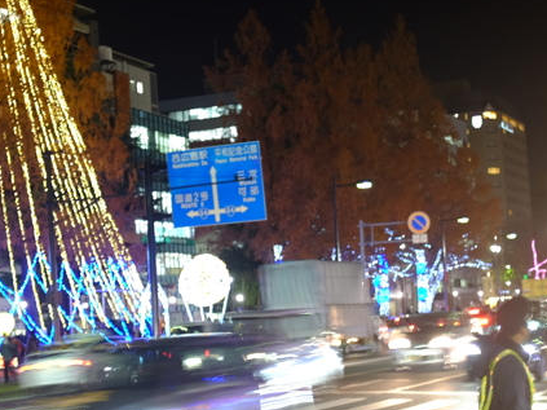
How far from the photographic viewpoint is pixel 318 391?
2654 cm

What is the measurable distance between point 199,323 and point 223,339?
955 inches

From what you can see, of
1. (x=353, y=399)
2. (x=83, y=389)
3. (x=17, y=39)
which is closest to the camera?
(x=83, y=389)

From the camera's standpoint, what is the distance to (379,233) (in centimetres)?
5721

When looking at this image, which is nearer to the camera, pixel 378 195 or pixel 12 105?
pixel 12 105

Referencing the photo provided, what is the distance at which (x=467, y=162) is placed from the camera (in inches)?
2427

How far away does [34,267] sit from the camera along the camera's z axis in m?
44.3

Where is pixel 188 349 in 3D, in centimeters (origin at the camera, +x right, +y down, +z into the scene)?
(-99, 168, 1304)

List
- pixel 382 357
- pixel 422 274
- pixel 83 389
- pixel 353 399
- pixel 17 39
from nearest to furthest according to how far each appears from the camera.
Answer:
pixel 83 389 → pixel 353 399 → pixel 17 39 → pixel 382 357 → pixel 422 274

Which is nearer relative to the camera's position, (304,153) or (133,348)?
(133,348)

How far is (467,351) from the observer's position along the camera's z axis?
32.5 metres

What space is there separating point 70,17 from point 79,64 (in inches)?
104

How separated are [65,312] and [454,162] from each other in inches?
984

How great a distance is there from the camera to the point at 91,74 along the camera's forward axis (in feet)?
139

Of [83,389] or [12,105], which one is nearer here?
[83,389]

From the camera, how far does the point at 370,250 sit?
6106cm

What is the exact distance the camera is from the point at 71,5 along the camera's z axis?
131ft

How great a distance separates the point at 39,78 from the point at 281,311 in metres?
11.2

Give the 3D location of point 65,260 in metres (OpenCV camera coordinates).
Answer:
(-7.30, 1.95, 39.26)

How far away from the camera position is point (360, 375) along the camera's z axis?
107 ft

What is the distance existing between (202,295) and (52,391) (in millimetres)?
22364

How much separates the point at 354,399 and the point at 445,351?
388 inches

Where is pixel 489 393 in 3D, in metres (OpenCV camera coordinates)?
(1.53, 1.35, 8.17)
